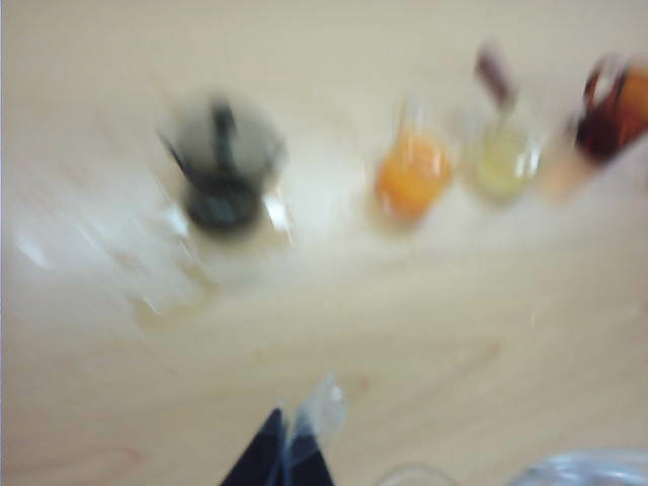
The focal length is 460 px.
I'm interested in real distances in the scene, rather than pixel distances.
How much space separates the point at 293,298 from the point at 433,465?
0.135 metres

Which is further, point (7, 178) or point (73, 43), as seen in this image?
point (73, 43)

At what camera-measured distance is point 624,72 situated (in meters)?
0.398

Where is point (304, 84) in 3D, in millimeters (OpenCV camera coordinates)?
(-23, -129, 371)

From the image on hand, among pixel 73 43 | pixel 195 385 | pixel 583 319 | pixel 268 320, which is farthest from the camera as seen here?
pixel 583 319

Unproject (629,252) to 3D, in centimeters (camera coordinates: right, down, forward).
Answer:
(25.6, 0.7, 39.8)

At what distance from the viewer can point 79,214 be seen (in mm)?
285

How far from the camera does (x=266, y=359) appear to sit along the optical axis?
0.925 feet

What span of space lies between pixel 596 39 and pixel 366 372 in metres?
0.463

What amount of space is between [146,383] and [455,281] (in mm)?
217

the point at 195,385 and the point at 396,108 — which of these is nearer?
the point at 195,385

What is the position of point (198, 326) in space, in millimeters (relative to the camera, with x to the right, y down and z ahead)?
(-81, 50, 279)

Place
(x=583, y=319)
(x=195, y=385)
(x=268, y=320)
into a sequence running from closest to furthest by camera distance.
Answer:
(x=195, y=385) → (x=268, y=320) → (x=583, y=319)

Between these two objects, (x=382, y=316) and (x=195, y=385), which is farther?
(x=382, y=316)

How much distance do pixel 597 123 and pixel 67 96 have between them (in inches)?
16.66

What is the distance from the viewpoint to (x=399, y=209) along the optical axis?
1.118ft

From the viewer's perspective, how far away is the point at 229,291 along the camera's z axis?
292mm

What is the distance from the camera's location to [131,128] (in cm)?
31.5

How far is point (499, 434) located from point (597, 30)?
464 millimetres

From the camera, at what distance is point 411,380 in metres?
0.301

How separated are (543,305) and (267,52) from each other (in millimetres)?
294

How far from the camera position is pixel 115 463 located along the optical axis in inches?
9.53

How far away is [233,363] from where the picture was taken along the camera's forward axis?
27.6 centimetres
